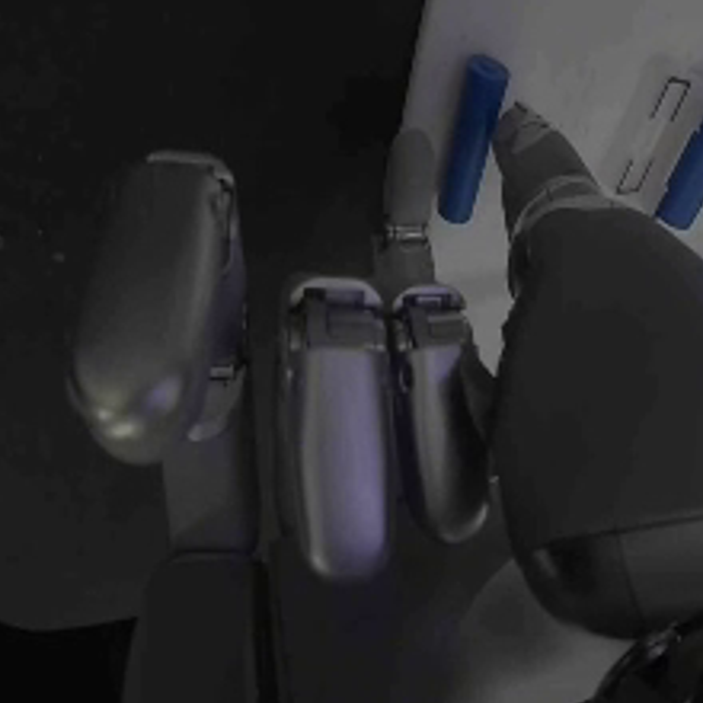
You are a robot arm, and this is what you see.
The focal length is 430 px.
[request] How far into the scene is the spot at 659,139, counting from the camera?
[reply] 154 mm from the camera.
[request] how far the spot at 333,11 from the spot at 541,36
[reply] About 74 mm, straight-line.
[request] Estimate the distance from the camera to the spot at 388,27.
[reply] Around 113 mm.
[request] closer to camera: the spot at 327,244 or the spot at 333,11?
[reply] I'd say the spot at 333,11.
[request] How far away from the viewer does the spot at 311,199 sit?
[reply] 153 mm from the camera.
